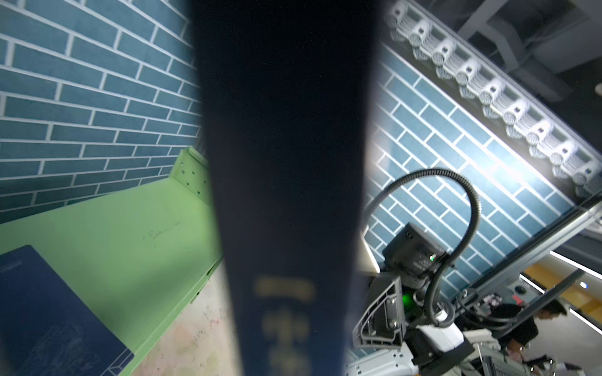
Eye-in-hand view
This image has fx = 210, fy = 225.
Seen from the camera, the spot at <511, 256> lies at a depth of 63 cm.
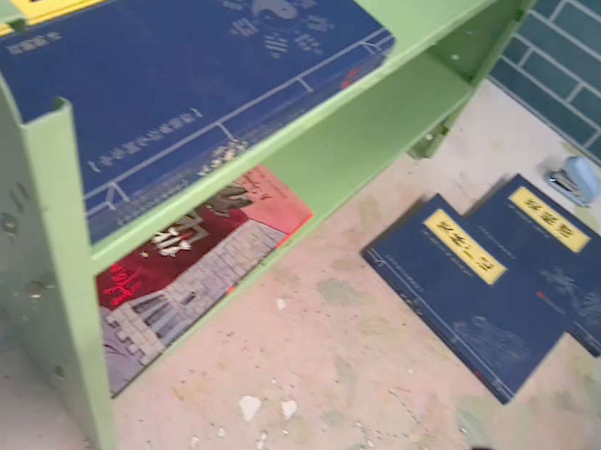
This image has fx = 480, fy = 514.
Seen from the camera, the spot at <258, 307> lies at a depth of 48 cm.
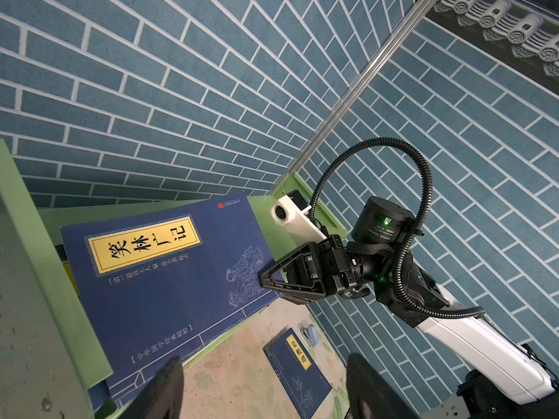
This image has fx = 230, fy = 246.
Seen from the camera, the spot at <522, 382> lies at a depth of 27 cm.
